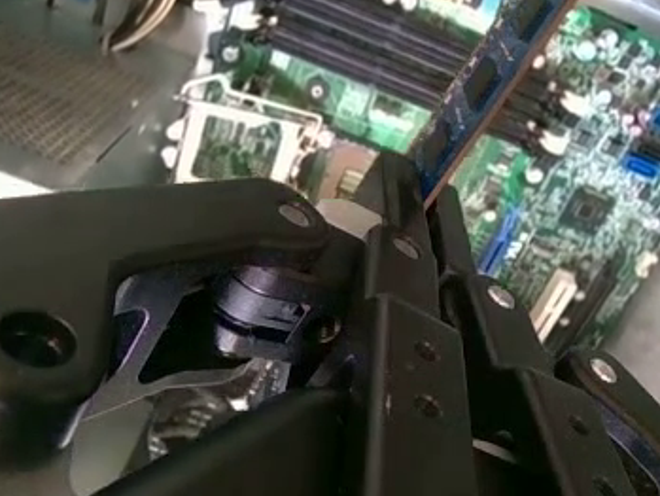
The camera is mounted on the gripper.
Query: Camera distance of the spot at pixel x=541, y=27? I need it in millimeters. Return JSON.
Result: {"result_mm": 134}
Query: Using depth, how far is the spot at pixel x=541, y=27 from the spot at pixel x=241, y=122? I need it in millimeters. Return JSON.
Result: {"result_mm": 239}
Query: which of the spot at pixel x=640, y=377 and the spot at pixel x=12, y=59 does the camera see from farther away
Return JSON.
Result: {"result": "spot at pixel x=640, y=377"}
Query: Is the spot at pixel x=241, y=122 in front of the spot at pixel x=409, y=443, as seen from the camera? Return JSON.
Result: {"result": false}
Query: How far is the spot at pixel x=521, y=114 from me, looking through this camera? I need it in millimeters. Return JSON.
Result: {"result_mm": 343}
